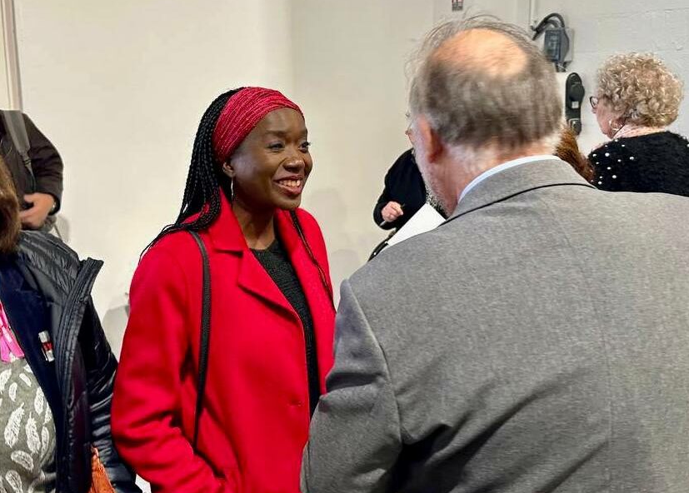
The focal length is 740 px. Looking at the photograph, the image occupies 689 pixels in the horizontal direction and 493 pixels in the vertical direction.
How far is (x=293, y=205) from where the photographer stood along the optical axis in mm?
1557

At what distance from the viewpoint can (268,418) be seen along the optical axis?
1.43 m

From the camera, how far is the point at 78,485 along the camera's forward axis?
51.3 inches

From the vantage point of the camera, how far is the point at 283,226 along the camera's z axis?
1649 mm

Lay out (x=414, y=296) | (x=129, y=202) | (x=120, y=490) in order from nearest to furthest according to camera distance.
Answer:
(x=414, y=296), (x=120, y=490), (x=129, y=202)

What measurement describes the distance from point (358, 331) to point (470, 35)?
0.40m

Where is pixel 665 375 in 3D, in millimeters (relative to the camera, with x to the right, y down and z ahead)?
(366, 148, 851)

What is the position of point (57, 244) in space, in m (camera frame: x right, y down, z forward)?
(-0.55, 0.00, 1.43)

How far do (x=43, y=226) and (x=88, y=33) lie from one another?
0.90 meters

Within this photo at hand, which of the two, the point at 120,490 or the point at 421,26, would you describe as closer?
the point at 120,490

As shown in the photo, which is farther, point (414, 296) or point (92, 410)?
point (92, 410)

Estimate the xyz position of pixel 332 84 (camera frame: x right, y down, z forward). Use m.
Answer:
(-0.06, -0.88, 4.04)

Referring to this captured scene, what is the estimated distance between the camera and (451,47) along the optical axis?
0.94 meters

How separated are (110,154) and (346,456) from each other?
289 centimetres

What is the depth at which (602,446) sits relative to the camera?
0.83m

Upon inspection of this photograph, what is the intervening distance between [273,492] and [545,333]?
31.6 inches

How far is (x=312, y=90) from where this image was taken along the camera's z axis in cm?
402

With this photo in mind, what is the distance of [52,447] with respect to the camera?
127 centimetres

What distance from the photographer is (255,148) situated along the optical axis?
1.54 meters

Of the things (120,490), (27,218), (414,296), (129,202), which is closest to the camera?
(414,296)

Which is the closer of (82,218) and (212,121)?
(212,121)

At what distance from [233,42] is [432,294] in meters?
3.18

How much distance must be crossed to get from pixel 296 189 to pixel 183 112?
7.48ft
